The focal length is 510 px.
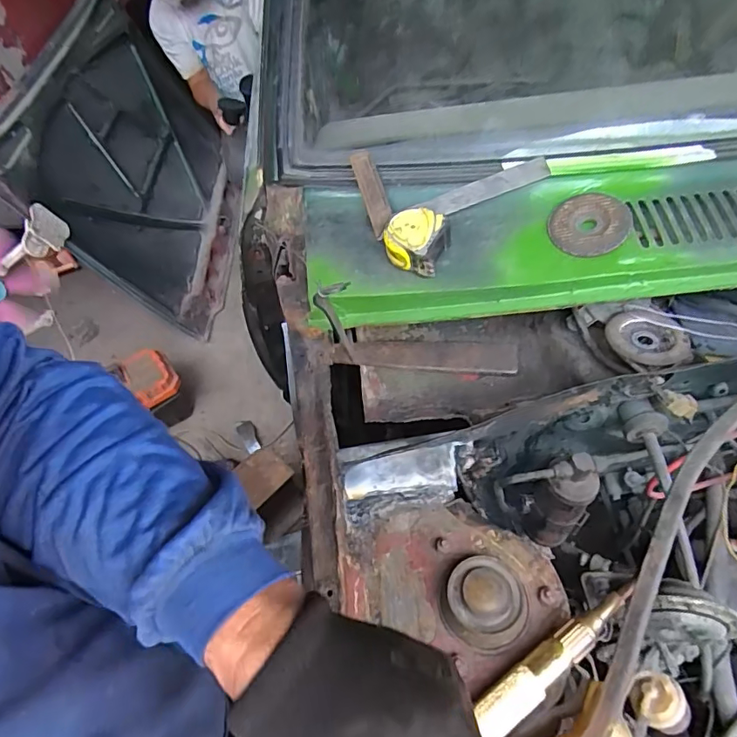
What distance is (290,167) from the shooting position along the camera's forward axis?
644 mm

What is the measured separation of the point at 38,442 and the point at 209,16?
6.321ft

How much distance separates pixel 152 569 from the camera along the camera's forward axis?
24.8 cm

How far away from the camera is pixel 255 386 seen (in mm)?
1687

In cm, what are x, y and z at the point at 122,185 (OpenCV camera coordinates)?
(-81.6, -60.8, 170.2)

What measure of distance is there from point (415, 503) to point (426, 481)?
0.099 feet

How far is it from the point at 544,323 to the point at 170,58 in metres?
1.800

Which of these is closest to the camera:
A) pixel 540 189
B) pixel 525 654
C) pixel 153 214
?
pixel 525 654

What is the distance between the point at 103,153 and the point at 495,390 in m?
1.614

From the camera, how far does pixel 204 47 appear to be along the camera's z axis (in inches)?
72.87

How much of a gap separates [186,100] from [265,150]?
5.217ft

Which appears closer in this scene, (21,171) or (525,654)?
(525,654)

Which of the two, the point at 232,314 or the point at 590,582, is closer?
the point at 590,582

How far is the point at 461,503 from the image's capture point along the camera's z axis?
52.5 centimetres

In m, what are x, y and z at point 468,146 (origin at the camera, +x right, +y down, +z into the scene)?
(0.123, -0.272, 0.621)

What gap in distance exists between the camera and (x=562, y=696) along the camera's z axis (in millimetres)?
432

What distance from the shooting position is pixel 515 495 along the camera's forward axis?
0.692 meters

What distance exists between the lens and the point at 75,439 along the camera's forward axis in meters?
0.287

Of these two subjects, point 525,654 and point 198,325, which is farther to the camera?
point 198,325

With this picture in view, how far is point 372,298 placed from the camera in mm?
563

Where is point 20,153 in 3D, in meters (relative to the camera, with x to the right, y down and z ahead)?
(-0.918, -0.569, 1.356)

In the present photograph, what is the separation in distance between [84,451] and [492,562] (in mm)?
335

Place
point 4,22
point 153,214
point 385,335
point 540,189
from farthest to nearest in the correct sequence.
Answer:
point 153,214
point 4,22
point 385,335
point 540,189
